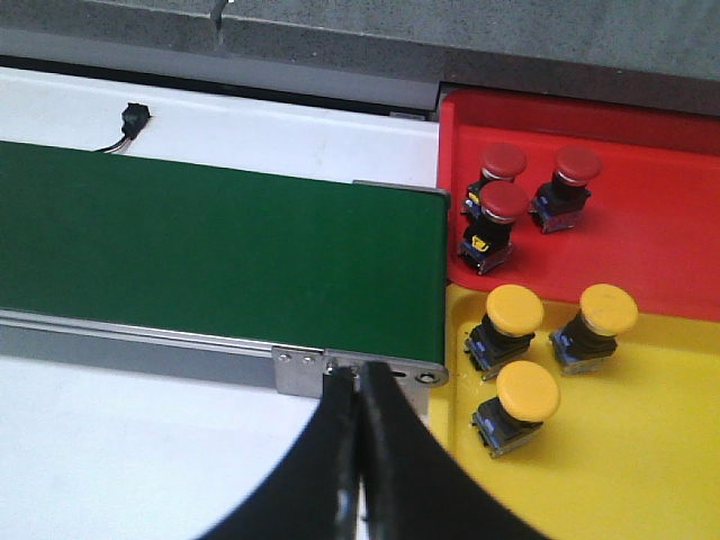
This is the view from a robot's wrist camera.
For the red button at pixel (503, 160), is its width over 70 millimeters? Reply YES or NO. NO
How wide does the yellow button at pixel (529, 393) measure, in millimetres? 36
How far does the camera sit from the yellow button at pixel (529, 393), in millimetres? 332
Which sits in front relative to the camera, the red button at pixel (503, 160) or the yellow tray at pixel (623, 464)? yellow tray
